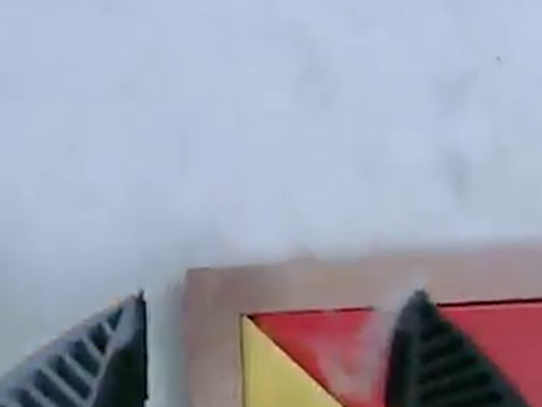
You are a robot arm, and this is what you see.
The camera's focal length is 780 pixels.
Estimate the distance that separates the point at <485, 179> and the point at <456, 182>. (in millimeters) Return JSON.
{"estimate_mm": 6}

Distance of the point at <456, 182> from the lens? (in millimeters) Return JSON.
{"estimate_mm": 167}

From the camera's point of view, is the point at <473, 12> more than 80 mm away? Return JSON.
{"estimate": true}

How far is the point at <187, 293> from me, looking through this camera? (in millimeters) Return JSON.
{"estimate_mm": 152}

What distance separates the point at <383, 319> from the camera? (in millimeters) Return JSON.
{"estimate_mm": 154}

